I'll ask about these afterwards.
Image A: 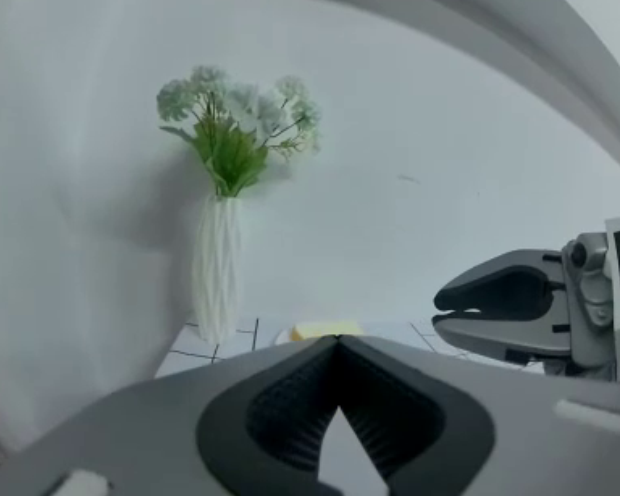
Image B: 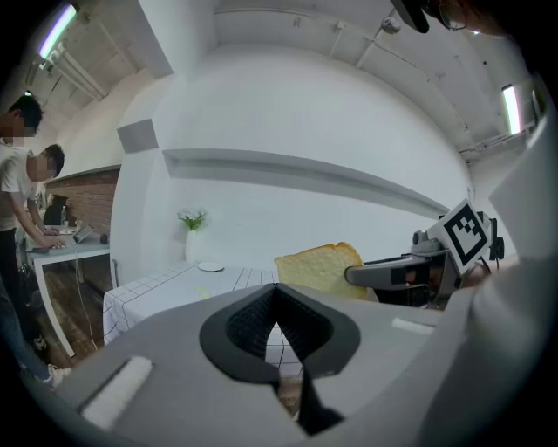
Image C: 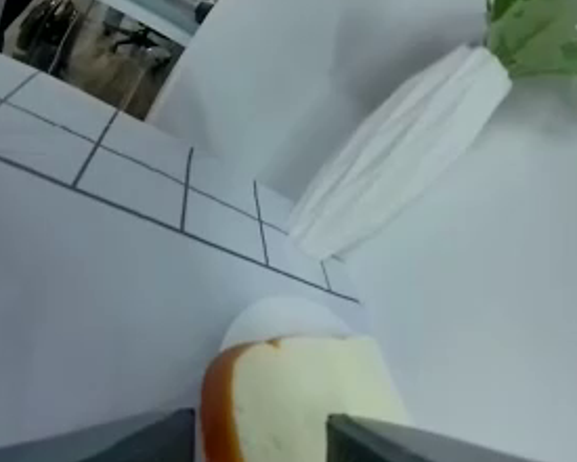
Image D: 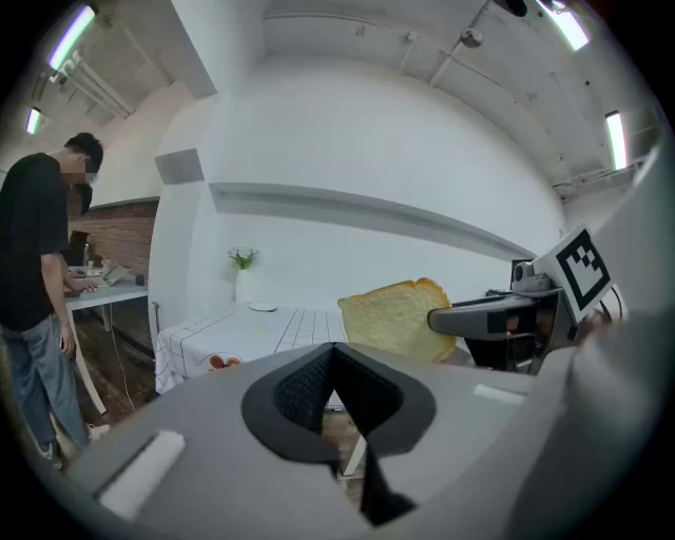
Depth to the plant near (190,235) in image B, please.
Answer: 72.6 centimetres.
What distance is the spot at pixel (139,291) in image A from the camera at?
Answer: 38.9 centimetres.
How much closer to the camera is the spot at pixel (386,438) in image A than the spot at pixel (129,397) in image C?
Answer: 3.4 centimetres.
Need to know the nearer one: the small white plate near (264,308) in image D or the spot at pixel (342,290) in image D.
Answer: The small white plate near (264,308) in image D.
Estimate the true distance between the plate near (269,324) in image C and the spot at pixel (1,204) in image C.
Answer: 15.9 centimetres.
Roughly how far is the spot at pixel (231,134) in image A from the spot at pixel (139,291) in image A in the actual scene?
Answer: 32.7 centimetres.
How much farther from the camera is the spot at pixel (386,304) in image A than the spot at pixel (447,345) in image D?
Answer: 30.8 centimetres.
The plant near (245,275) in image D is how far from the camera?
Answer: 87.8 centimetres.
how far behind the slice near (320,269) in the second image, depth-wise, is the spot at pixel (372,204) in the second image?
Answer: 77.5 centimetres.
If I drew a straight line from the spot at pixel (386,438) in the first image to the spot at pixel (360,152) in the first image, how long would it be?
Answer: 37.6 centimetres.
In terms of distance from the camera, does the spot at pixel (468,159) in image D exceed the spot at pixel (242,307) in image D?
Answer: Yes.
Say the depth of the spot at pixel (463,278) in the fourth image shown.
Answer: 113.6 centimetres.
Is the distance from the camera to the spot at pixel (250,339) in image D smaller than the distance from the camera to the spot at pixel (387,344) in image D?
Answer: No.
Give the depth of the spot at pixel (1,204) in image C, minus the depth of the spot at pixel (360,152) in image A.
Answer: -25.5 centimetres.
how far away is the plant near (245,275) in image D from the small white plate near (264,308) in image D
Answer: 23.1 centimetres.
